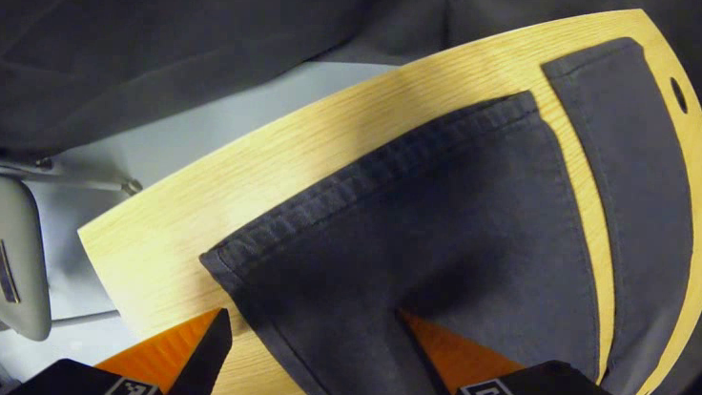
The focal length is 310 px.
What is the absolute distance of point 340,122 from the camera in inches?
5.41

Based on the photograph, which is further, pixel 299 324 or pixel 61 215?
pixel 61 215

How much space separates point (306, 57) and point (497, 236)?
2.731 feet

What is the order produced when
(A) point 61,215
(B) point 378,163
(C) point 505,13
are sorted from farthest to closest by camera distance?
(A) point 61,215 → (C) point 505,13 → (B) point 378,163

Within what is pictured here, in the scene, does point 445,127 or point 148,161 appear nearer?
point 445,127

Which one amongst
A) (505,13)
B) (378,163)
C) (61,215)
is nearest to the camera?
(378,163)

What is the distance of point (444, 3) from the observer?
0.644m

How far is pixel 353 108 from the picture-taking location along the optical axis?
137 mm

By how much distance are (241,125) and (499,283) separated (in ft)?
3.146

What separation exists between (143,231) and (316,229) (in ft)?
0.303

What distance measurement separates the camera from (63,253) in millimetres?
929

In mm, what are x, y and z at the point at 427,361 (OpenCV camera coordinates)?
(33, 73, 103)

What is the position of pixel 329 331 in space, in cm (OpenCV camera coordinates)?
(-0.9, 7.7, 14.0)

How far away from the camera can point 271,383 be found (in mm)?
146

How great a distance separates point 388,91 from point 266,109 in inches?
35.04

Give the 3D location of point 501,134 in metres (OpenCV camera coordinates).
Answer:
(0.078, -0.036, 0.140)

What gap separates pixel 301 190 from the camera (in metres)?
0.137

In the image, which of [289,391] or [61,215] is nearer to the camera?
[289,391]

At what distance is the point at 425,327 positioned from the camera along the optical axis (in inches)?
5.04

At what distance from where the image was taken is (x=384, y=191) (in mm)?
138

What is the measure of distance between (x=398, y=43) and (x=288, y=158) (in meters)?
0.888

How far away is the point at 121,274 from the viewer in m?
0.133

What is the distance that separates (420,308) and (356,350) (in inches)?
1.63
